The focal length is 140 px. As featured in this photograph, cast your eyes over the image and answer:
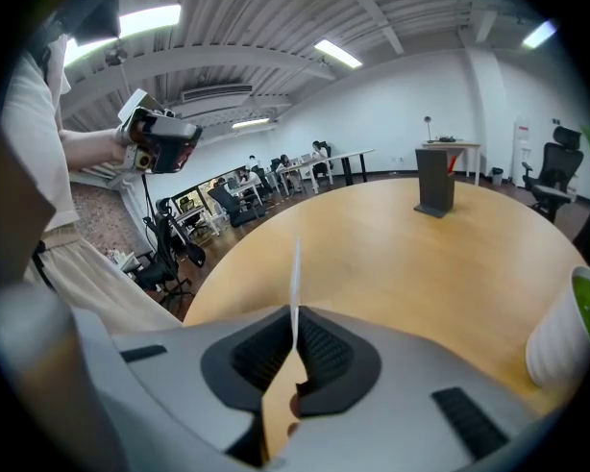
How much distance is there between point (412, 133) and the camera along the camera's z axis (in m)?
2.197

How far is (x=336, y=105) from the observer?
2898 millimetres

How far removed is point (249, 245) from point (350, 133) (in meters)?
4.169

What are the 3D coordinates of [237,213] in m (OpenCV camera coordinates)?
(-0.849, -0.325, 2.053)

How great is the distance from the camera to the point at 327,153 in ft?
12.364

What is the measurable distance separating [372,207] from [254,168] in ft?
13.099

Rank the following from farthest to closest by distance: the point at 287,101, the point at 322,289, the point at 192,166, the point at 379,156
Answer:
1. the point at 192,166
2. the point at 287,101
3. the point at 379,156
4. the point at 322,289

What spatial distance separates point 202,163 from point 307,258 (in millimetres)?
5691

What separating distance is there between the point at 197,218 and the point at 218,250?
2426 mm

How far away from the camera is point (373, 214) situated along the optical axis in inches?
15.03

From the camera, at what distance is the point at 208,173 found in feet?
14.631

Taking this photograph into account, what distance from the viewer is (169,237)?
1.458 metres

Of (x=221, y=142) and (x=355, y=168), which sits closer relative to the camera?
(x=355, y=168)

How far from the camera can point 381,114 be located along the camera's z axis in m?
2.398

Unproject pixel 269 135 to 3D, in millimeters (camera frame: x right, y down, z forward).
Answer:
(-1038, -4097, 5110)

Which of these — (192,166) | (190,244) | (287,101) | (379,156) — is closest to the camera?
(190,244)

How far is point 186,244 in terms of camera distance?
149.2 centimetres

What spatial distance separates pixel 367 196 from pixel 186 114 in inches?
146.62

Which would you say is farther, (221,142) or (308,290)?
(221,142)

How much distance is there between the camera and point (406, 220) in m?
0.307

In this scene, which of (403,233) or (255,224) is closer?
(403,233)

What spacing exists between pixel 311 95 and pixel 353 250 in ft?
16.054

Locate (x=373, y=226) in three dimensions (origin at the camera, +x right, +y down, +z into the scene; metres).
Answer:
(0.196, -0.023, 0.337)
